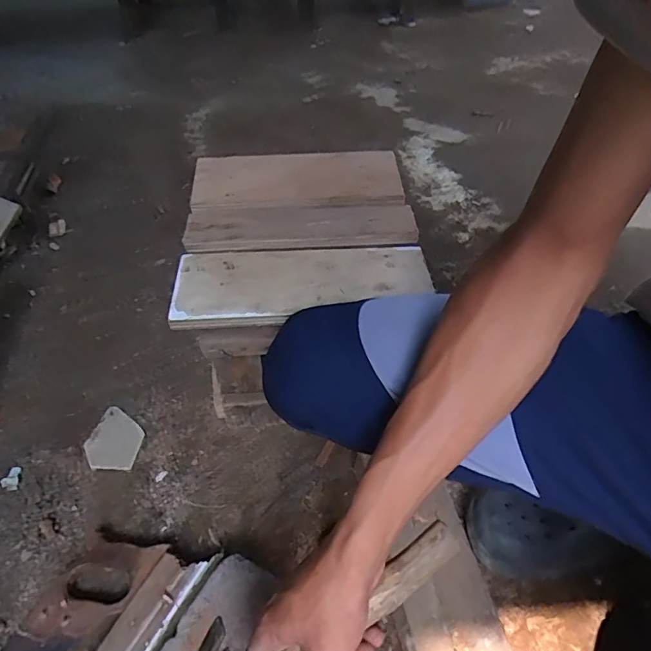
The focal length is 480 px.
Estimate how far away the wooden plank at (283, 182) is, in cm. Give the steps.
Edges: (192, 184), (400, 177)
True size ≈ 27.7 cm
Size in the image = √((400 − 192)² + (184 − 177)²) = 208 px
Depth = focal length × true size ÷ size in the image = 480 × 27.7 ÷ 208 = 63.9 cm
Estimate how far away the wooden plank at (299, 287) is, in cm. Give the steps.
Edges: (173, 292), (432, 280)
True size ≈ 28.3 cm
Size in the image = √((432 − 173)² + (292 − 280)²) = 259 px
Depth = focal length × true size ÷ size in the image = 480 × 28.3 ÷ 259 = 52.4 cm
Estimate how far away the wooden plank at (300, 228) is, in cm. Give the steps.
Edges: (184, 231), (416, 225)
True size ≈ 28.0 cm
Size in the image = √((416 − 184)² + (231 − 225)²) = 232 px
Depth = focal length × true size ÷ size in the image = 480 × 28.0 ÷ 232 = 57.9 cm
